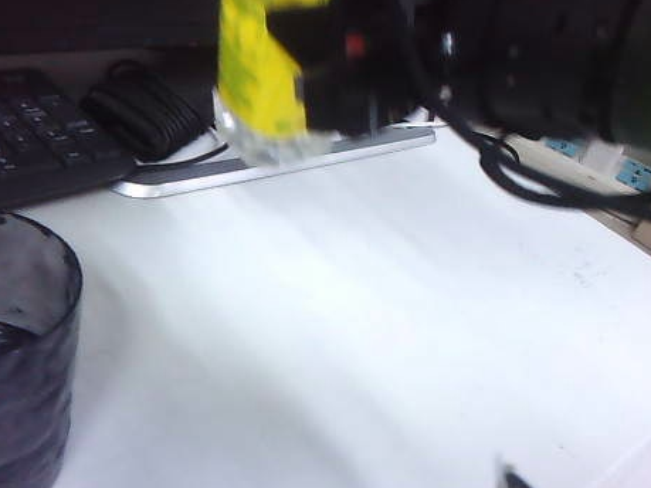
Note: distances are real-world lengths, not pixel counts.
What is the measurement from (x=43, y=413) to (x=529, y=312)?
316 mm

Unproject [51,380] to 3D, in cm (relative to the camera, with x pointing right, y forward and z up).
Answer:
(-8.9, 20.9, -4.5)

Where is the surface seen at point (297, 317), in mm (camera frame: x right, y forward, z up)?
(-16, 367, -42)

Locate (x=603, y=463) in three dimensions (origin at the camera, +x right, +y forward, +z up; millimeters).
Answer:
(147, 345, -116)

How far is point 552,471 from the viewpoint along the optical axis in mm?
331

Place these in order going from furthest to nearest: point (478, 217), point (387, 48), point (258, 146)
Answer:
point (478, 217) → point (258, 146) → point (387, 48)

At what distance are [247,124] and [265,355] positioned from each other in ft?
0.394

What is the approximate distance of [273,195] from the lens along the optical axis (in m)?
0.459

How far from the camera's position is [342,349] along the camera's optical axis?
1.173 ft

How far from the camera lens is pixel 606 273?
0.498 m

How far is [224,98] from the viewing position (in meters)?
0.313

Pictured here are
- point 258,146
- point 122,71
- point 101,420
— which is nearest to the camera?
point 101,420

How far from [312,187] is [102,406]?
242 mm

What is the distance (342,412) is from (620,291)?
0.880 ft

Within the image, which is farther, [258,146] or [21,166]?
[21,166]

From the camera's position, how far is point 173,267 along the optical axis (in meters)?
0.372

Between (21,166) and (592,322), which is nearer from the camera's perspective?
(21,166)

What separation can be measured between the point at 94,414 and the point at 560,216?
0.414m

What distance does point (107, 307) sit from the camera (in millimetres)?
336

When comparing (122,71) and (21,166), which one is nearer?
(21,166)

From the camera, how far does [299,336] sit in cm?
35.6

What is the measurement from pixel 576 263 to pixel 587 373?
4.80 inches

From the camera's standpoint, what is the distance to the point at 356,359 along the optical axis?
0.354 meters
